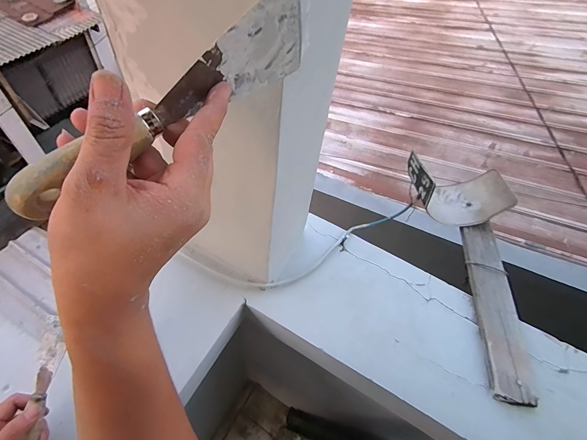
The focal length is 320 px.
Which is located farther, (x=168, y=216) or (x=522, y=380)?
(x=522, y=380)

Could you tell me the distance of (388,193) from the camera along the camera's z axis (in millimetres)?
2119

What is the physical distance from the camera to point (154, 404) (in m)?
0.208

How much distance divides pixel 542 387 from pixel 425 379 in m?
0.172

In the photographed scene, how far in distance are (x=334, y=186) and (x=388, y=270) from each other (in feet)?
5.094

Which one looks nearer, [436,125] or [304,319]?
[304,319]

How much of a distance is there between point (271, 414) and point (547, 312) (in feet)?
3.883

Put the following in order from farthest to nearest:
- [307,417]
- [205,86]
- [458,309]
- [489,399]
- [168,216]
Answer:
[307,417] > [458,309] > [489,399] > [205,86] > [168,216]

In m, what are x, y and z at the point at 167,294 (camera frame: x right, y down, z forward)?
(-0.197, 0.115, 0.494)

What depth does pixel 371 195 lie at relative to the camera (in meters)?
2.049

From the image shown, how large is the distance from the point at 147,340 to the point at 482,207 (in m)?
0.663

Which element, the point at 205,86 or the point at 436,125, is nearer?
the point at 205,86

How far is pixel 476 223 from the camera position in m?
0.651

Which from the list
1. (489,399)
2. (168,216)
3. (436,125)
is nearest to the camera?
(168,216)

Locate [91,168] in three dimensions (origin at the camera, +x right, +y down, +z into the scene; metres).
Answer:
(-0.097, -0.025, 0.147)

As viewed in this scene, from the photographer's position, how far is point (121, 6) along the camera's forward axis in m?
0.264

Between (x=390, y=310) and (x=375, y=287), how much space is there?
0.043 meters

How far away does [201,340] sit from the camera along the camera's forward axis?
0.492 meters

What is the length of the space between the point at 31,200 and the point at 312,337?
1.445 ft

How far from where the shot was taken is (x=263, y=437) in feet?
3.939

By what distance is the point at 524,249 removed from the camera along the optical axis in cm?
179.2

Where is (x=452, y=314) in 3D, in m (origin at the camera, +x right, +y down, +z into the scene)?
(0.262, 0.157, 0.560)

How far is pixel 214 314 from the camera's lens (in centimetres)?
51.1
